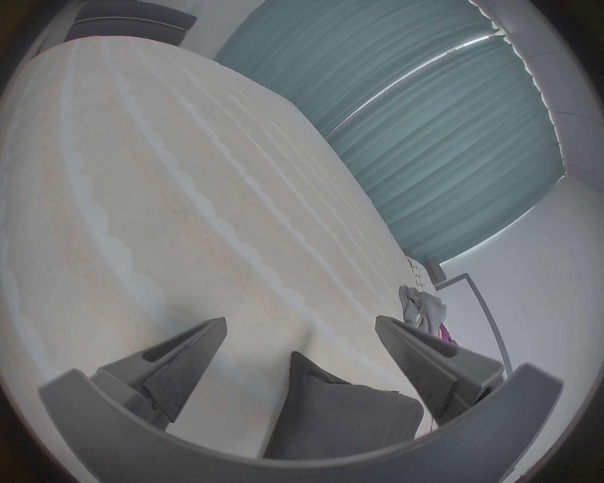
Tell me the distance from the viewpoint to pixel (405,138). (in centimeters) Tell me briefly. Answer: The depth of pixel (405,138) is 103.6 cm.
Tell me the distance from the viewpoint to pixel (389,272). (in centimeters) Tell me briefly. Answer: The camera is separated from pixel (389,272) by 48.1 cm.
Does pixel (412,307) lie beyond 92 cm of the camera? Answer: No
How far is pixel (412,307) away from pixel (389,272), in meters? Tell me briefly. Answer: The Euclidean distance from pixel (412,307) to pixel (389,272) measures 0.133 m.
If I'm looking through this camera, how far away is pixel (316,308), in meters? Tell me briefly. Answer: The depth of pixel (316,308) is 0.164 m.
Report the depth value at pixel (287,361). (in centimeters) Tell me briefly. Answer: Pixel (287,361) appears at a camera distance of 11.0 cm.
